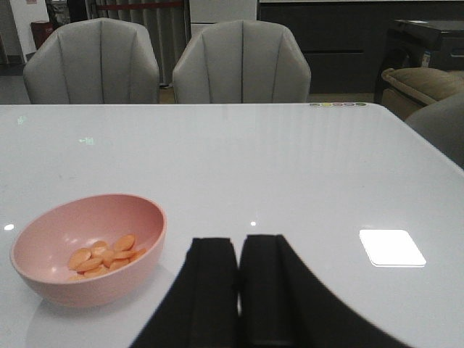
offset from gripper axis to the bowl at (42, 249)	left: 6.9 inches, then down: 4.6 inches
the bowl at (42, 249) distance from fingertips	11.0 inches
